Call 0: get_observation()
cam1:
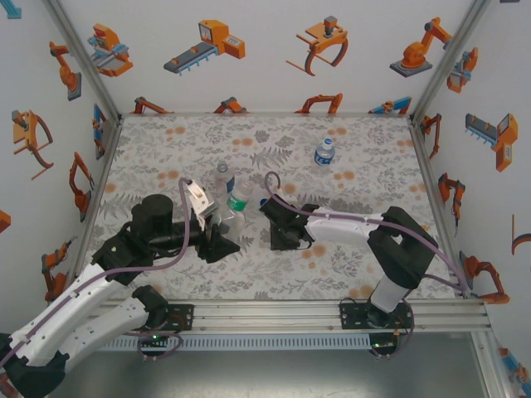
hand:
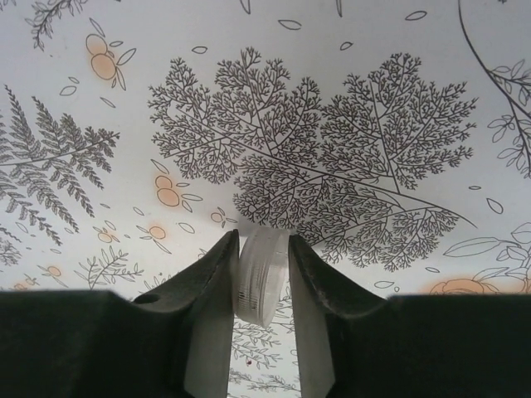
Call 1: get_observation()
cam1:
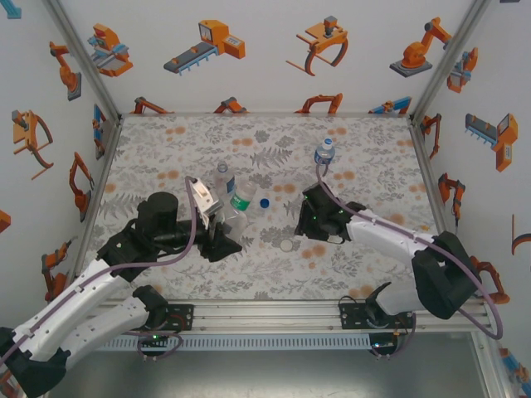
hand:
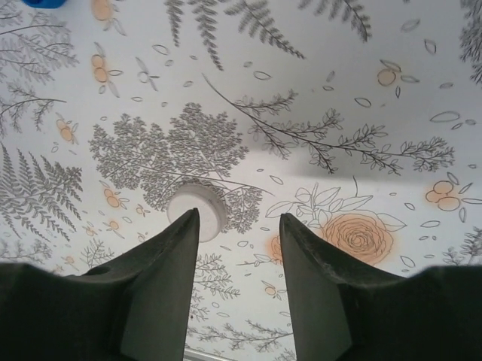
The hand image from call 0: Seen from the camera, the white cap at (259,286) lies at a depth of 134 millimeters.
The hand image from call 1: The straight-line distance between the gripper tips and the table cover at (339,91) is 79 millimeters.
